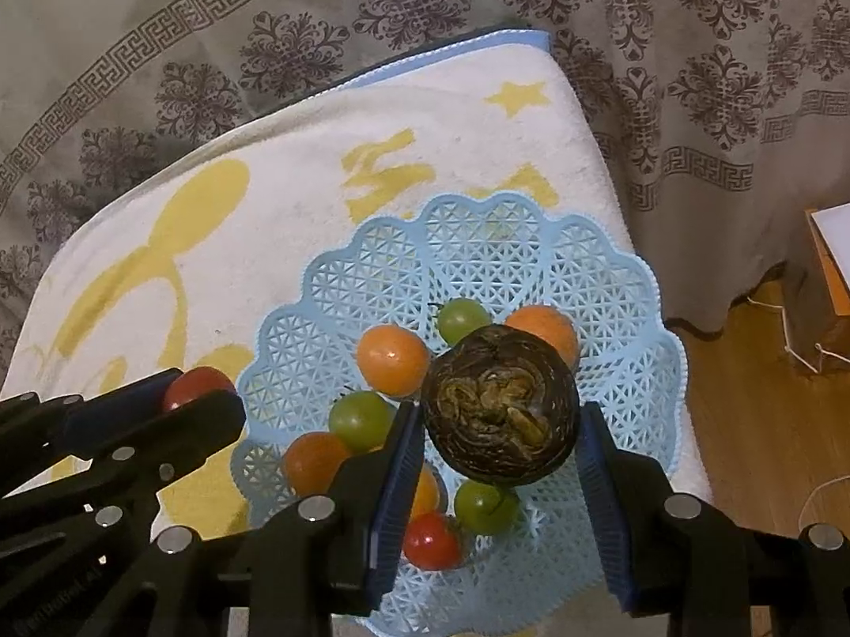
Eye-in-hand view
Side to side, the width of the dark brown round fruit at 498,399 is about 3.6 centimeters.
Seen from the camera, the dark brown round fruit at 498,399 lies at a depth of 10.7 centimeters.
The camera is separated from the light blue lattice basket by 26.1 centimeters.
